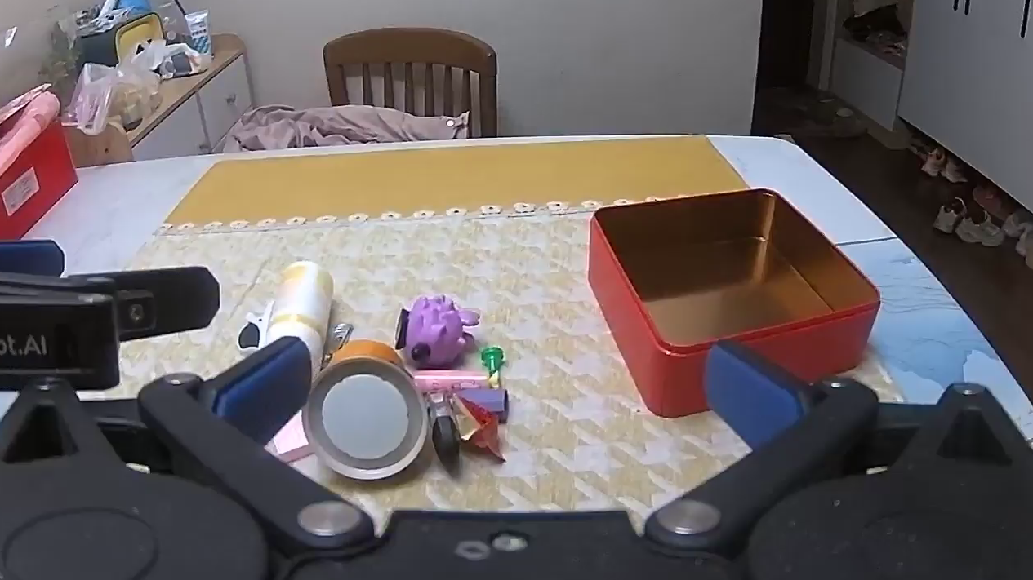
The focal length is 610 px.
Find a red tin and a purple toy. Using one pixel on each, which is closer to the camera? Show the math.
Red tin: at (729, 298), depth ≈ 48.9 cm
Purple toy: at (439, 327), depth ≈ 41.8 cm
Comparison: 41.8 < 48.9
Closer to the camera: purple toy
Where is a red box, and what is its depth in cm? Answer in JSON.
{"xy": [11, 175], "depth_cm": 59.9}
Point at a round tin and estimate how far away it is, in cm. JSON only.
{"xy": [366, 421], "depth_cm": 34.2}
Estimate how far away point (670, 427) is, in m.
0.377
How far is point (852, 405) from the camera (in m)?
0.077
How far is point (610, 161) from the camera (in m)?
0.737
